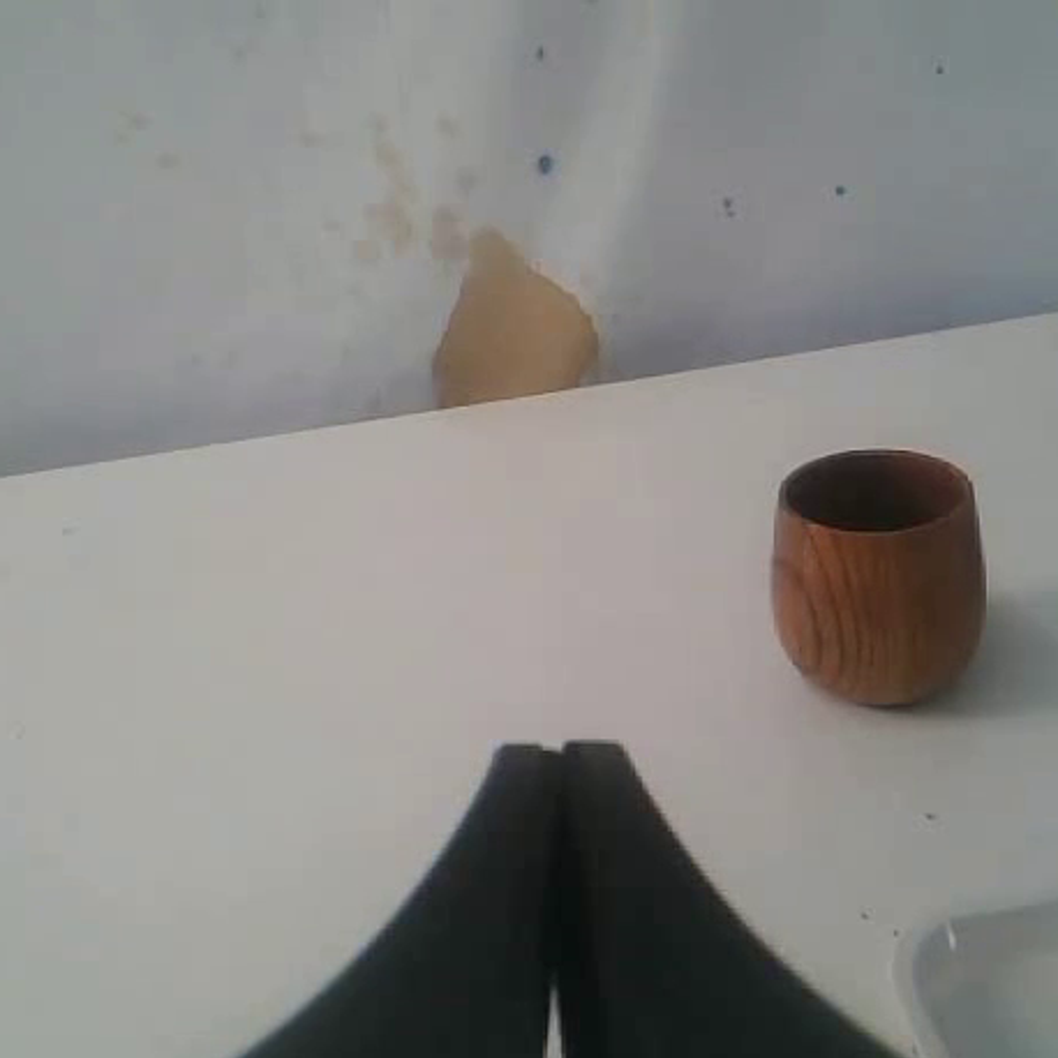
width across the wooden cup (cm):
7
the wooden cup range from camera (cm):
38
